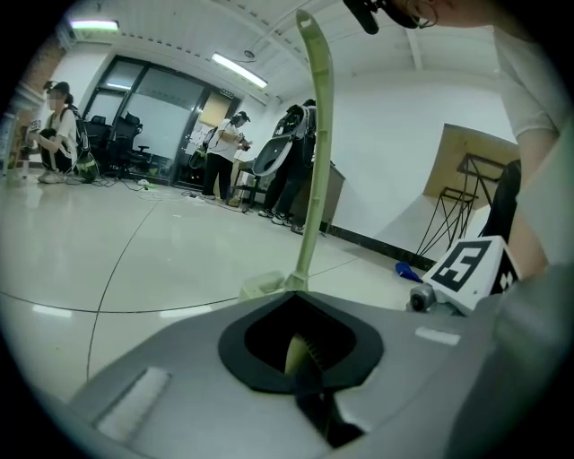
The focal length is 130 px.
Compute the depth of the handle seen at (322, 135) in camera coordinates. 0.11m.
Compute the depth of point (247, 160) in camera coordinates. 3.00m.
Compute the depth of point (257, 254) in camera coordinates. 0.47m.
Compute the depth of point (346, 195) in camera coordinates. 1.59m.
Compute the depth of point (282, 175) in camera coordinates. 1.44m.
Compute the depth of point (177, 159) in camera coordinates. 2.20m.
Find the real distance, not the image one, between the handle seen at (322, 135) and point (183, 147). 3.52m.
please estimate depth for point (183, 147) 2.20m.
